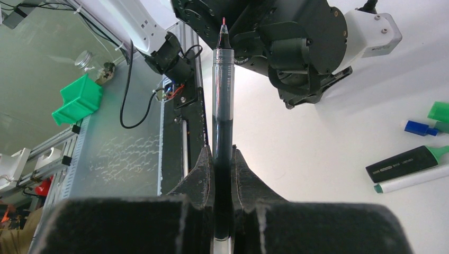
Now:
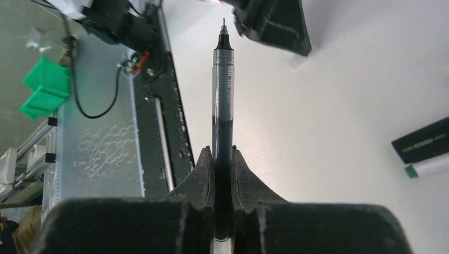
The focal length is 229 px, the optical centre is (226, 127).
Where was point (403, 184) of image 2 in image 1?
[372, 197]
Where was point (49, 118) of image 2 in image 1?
[74, 125]
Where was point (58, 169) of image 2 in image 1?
[71, 172]
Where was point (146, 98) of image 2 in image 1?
[175, 119]
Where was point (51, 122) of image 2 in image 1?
[74, 129]
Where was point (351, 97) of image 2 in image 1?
[340, 135]
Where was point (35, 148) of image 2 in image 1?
[52, 150]
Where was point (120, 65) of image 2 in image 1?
[155, 91]
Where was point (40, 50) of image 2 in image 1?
[84, 69]
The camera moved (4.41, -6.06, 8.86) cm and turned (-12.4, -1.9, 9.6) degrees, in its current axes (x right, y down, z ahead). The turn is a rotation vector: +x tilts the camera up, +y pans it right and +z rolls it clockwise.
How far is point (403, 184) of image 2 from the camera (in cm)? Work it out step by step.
Match in image 1: (372, 197)
Lens distortion: small
With the camera's turn undone = (372, 197) rotated by (12.4, 1.9, -9.6) degrees = (384, 121)
Shift in y = 121 - 184 = -63 px
Pixels from centre = 121 - 127 = -6 px
Depth = (focal length × move down - pixels from centre × move ahead) / shift = (229 × (-6.06) - (-6) × 8.86) / (-63) = (-1387.74 - (-53.16)) / (-63) = -1334.58 / (-63) = 21.2 cm
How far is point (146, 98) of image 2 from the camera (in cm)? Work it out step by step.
Match in image 1: (175, 119)
Lens distortion: small
With the camera's turn undone = (175, 119) rotated by (12.4, 1.9, -9.6) degrees = (177, 77)
Shift in x = 177 - 146 = 31 px
Pixels from centre = 177 - 226 = -49 px
Depth = (focal length × move right - pixels from centre × move ahead) / shift = (229 × 4.41 - (-49) × 8.86) / 31 = (1009.89 - (-434.14)) / 31 = 1444.03 / 31 = 46.6 cm
